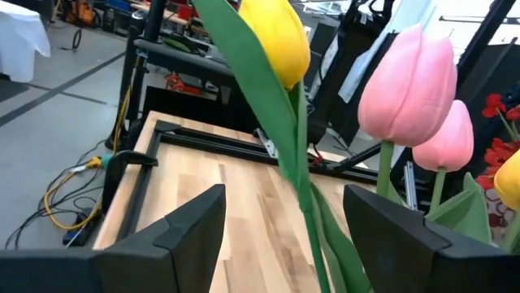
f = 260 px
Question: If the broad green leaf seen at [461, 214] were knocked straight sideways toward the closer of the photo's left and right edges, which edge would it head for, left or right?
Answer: Right

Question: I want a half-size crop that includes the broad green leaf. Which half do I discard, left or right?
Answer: Left

